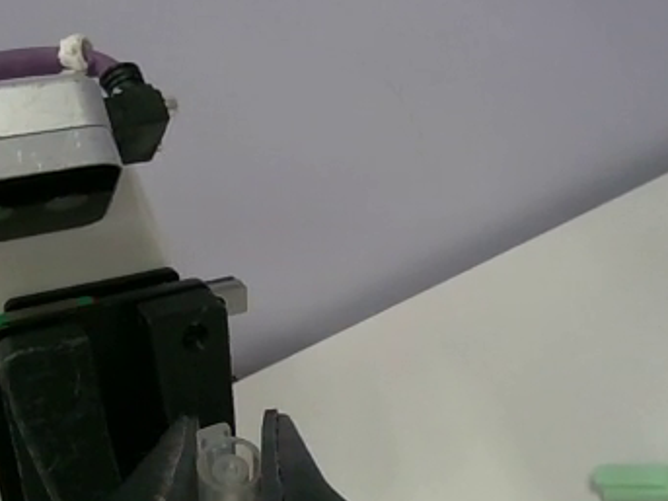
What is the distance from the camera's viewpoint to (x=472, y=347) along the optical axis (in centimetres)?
62.9

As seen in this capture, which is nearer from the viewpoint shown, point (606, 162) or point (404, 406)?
point (404, 406)

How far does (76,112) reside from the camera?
0.568ft

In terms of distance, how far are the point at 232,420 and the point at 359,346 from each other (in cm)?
49.0

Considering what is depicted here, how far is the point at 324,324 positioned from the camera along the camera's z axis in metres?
0.768

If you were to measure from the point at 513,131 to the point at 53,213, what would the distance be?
0.542 meters

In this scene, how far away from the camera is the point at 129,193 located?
0.216 m

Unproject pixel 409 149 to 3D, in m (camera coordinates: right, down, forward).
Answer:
(0.063, -0.084, 0.677)

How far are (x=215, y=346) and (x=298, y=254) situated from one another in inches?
20.35

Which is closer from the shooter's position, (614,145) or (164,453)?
(164,453)

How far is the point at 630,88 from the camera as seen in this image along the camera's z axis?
2.207 feet

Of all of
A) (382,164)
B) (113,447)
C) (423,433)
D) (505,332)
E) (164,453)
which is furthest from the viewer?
(382,164)

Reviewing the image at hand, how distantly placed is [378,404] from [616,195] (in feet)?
0.968

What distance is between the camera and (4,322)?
7.48 inches

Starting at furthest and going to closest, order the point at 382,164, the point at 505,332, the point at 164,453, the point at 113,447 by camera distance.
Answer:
the point at 382,164 > the point at 505,332 > the point at 113,447 > the point at 164,453

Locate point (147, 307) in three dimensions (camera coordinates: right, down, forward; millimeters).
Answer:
(-49, 15, 200)

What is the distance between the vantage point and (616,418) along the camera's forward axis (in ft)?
1.707

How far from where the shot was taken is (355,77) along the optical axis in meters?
0.637

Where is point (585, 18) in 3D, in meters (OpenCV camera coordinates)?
(0.193, -0.177, 0.636)

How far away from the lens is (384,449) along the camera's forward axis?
58.7cm

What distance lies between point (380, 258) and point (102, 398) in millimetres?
548

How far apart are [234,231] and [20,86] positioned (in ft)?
1.737

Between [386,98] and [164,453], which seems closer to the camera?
[164,453]
